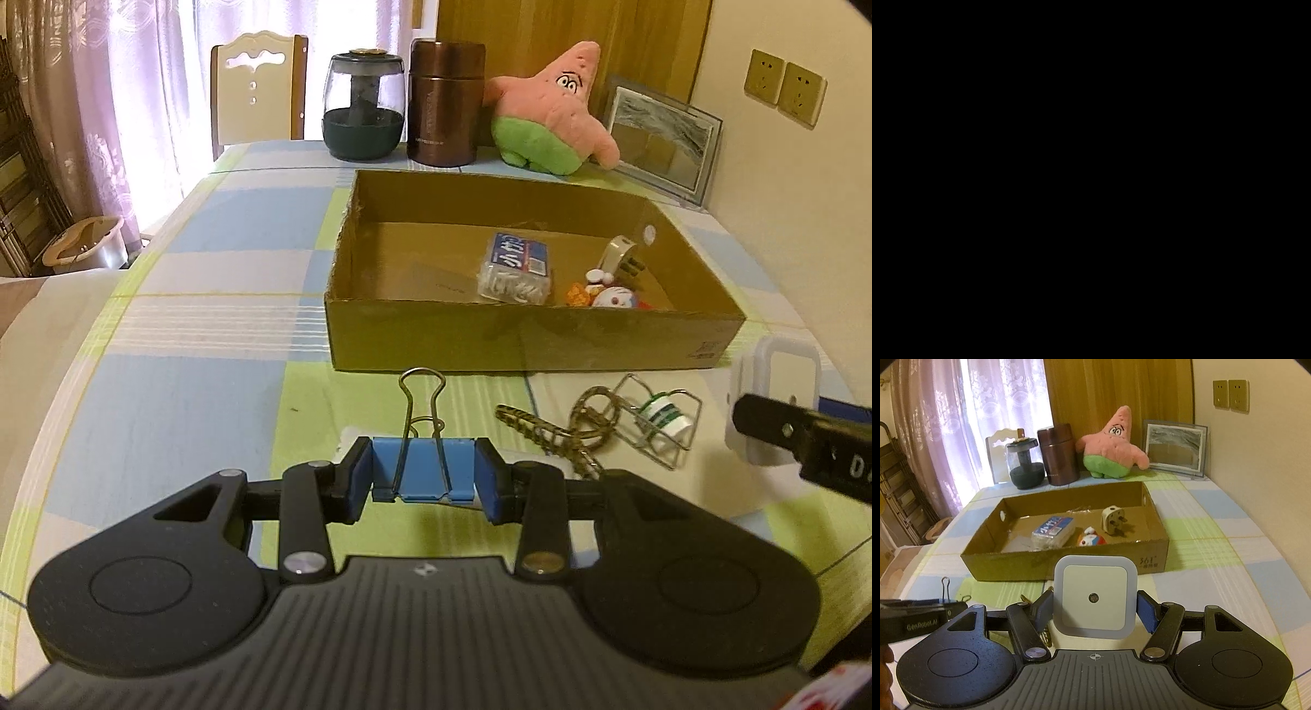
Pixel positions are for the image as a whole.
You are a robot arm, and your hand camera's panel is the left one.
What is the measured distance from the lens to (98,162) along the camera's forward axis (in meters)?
1.235

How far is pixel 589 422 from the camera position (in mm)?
263

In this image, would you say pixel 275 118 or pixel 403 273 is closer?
pixel 403 273

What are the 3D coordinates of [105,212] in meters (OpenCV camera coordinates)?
(-1.530, -0.646, 1.421)

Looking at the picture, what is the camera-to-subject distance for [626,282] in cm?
39.3

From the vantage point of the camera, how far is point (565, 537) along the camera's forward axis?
6.6 cm

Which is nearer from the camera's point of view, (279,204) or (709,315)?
(709,315)

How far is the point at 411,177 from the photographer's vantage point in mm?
396

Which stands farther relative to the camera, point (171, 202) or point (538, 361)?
point (171, 202)

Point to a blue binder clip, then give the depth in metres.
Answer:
(422, 468), 0.144 metres

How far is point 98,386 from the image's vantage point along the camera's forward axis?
0.815 feet

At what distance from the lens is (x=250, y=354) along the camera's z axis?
0.290m

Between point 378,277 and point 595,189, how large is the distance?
26.5cm

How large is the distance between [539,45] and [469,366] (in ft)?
1.918

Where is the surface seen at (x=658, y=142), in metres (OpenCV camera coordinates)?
(0.410, -0.359, 0.561)

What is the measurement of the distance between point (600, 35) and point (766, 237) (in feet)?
1.424

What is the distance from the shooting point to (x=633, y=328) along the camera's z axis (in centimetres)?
26.6

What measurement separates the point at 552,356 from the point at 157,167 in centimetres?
178.3
